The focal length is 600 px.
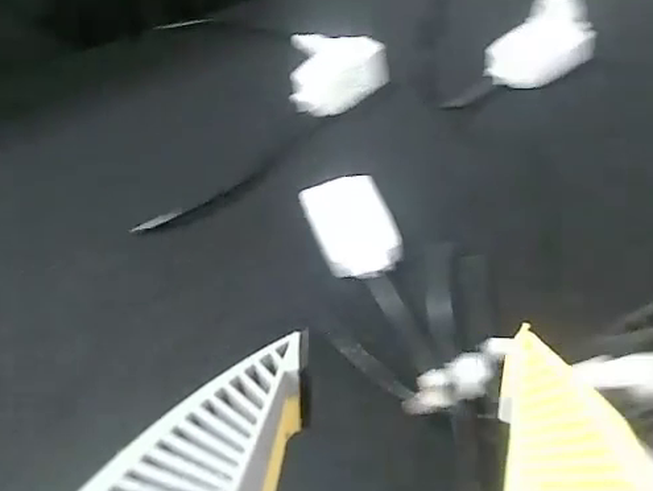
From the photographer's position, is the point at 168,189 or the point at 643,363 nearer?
the point at 643,363

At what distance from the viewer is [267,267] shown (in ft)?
0.972

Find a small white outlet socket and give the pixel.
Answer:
(351,225)

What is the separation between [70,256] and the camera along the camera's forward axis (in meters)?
0.316

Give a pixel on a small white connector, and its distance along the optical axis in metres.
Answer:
(457,382), 0.250 metres

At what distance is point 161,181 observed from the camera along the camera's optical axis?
33.6 centimetres

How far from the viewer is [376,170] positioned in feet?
1.053

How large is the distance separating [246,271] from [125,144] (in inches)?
4.80

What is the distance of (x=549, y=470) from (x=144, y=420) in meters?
0.214

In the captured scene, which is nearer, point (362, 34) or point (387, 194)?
point (387, 194)

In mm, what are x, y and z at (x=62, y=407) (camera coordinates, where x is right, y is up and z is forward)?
(-118, -72, 272)

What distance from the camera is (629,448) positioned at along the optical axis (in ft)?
0.278

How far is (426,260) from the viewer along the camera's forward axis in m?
0.287

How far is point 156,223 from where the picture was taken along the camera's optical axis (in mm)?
321

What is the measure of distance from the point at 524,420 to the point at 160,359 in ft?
0.693

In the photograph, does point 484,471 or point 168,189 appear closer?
point 484,471

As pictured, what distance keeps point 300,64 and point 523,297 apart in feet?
0.667

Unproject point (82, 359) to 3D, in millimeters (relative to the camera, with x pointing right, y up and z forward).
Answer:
(-114, -53, 283)

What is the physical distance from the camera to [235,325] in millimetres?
281
